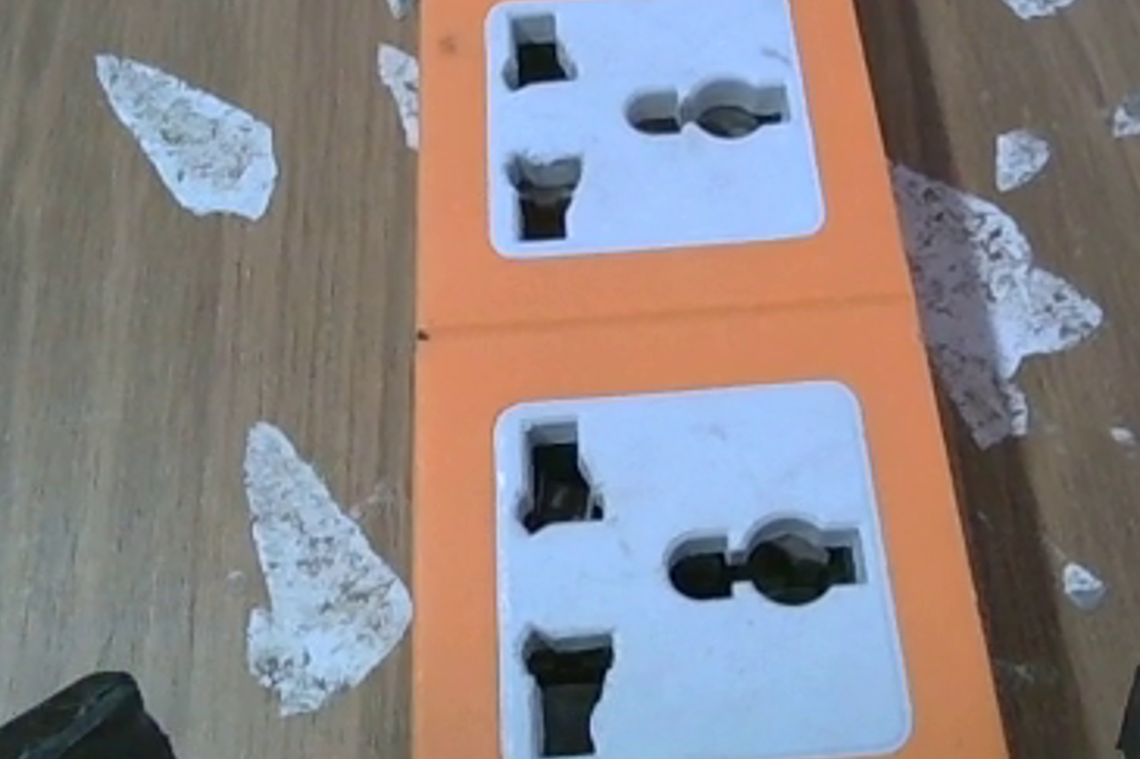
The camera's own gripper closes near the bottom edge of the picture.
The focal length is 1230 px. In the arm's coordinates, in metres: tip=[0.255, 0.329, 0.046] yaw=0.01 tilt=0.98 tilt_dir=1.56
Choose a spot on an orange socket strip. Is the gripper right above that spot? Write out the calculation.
Orange socket strip: pixel (707, 723)
Spot straight below the gripper: (650, 752)
Error right in the image ≈ 0.005 m
Error up in the image ≈ 0.002 m
Image right, in the arm's axes = (cos(yaw), sin(yaw)) = (cos(0.01), sin(0.01)) = (1.000, 0.010)
Image up, in the arm's axes = (-sin(yaw), cos(yaw)) = (-0.010, 1.000)
Move = error right · image right + error up · image up = 0.005 · (1.000, 0.010) + 0.002 · (-0.010, 1.000) = (0.005, 0.002) m
Goal = tip + move = (0.255, 0.329) + (0.005, 0.002) = (0.260, 0.331) m
Length of the move = √(0.005² + 0.002²) = 0.005 m
Lined up (within 0.02 m)? 0.005 < 0.02, so yes
